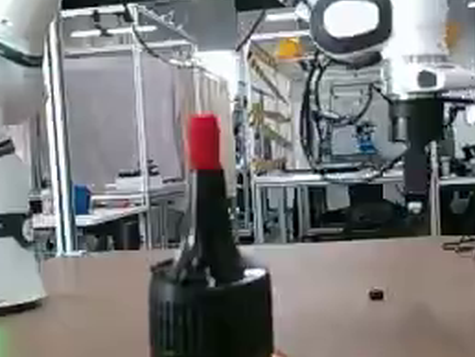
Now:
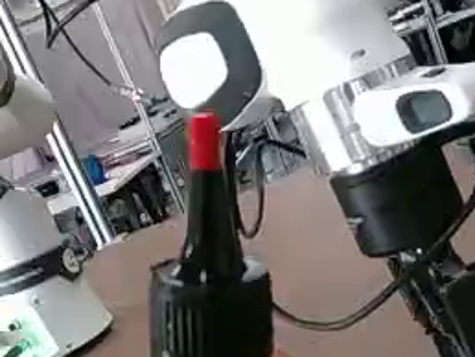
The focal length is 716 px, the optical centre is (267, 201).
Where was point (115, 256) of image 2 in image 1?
[69, 264]
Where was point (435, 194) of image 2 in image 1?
moved
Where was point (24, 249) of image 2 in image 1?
out of view
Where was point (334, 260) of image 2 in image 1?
hidden
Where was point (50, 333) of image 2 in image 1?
out of view
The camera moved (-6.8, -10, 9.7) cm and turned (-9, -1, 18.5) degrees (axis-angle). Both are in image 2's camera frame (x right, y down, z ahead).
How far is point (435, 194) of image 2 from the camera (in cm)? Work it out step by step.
In image 1: it moved, so can't triangulate
Estimated depth ≈ 40.0 cm
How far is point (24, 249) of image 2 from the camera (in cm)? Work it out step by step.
In image 1: out of view, so can't triangulate
Estimated depth ≈ 97.5 cm
